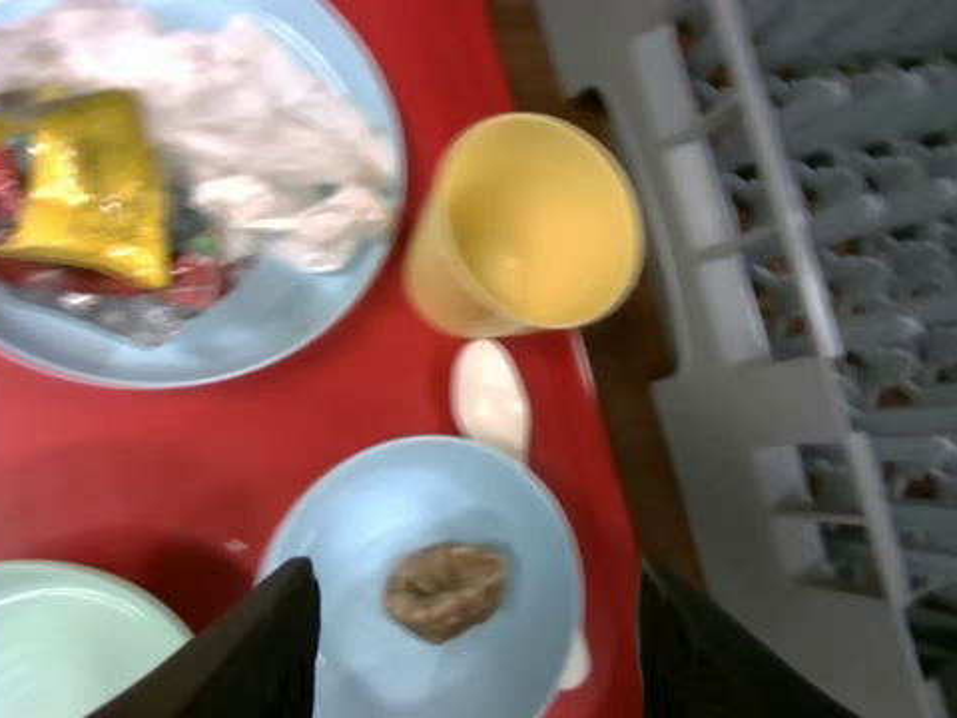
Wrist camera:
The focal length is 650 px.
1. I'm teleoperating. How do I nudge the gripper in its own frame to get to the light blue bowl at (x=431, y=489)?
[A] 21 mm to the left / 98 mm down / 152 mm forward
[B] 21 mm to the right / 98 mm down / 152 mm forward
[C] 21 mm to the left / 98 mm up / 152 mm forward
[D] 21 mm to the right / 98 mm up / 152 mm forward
A
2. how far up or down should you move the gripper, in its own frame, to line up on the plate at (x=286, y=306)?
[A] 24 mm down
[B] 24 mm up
A
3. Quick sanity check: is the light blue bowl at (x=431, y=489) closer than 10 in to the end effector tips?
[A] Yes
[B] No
A
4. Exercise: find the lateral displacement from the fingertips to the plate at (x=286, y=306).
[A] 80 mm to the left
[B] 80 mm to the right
A
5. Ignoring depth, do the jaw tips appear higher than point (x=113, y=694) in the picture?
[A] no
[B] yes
B
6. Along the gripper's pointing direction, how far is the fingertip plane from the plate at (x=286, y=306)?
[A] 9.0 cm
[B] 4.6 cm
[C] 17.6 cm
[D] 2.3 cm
C
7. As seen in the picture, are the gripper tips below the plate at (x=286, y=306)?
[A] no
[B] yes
B
